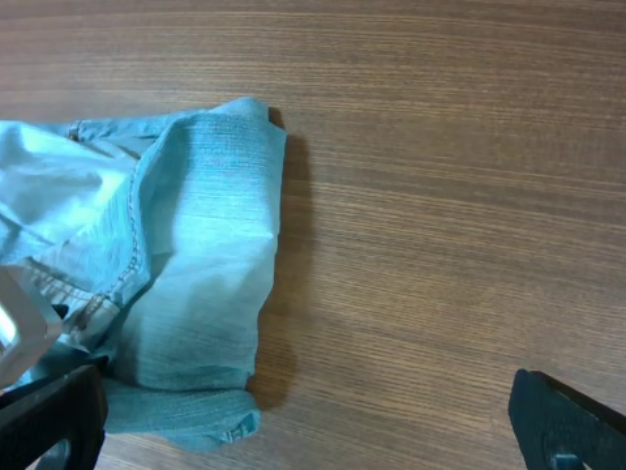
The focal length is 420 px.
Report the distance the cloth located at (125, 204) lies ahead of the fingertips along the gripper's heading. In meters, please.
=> 0.21 m
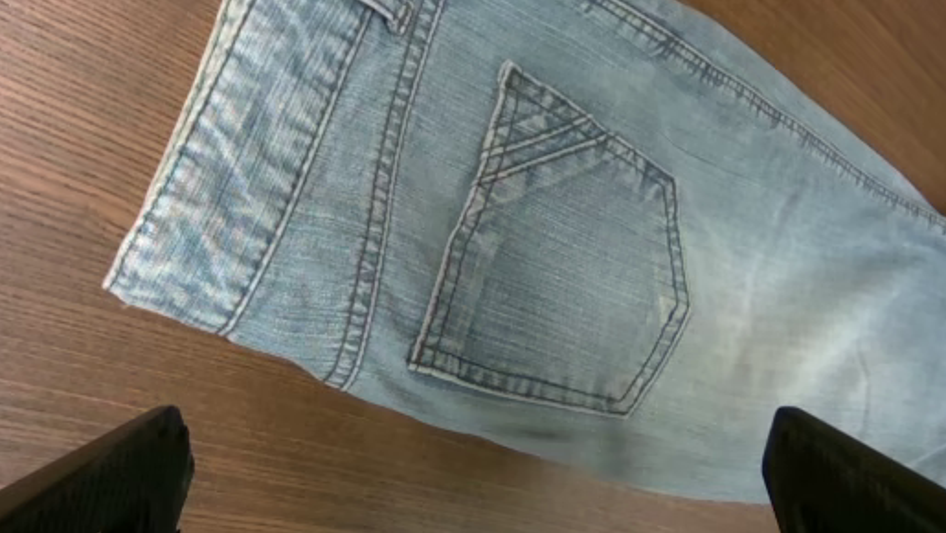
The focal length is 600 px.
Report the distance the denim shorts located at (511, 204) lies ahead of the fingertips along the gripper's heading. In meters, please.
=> 0.16 m
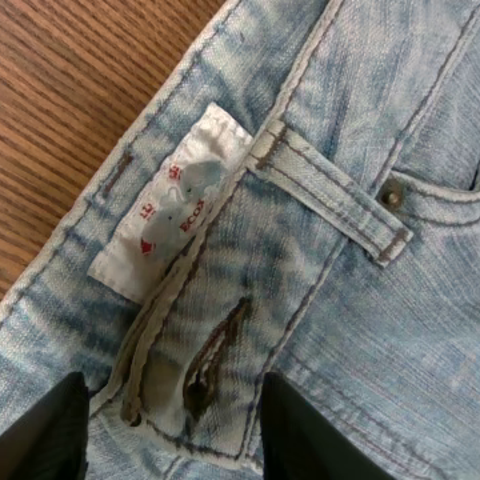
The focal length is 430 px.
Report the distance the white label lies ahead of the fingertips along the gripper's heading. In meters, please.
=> 0.03 m
